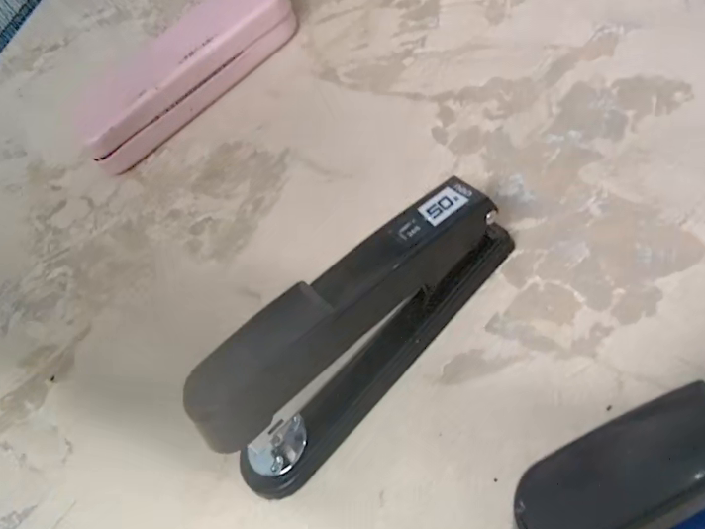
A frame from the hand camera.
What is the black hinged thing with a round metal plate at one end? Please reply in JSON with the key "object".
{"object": "stapler"}
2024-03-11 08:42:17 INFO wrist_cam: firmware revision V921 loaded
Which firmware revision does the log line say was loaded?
Revision V921
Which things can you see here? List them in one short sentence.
I can see a black stapler, a pink oblong case and part of a smooth dark object on a mottled beige surface.
Which is further off, the pink oblong case @ (188, 71) or the black stapler @ (351, 328)?
the pink oblong case
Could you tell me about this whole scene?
Everything rests on a beige surface with blotchy brown and grey patches. One dark item lies diagonally near the middle, with a pink case towards the top left. Part of a smooth dark object pokes in at the bottom right corner.
Estimate the physical length of the black stapler @ (351, 328) from the picture. I need it in inches.
5.6 inches
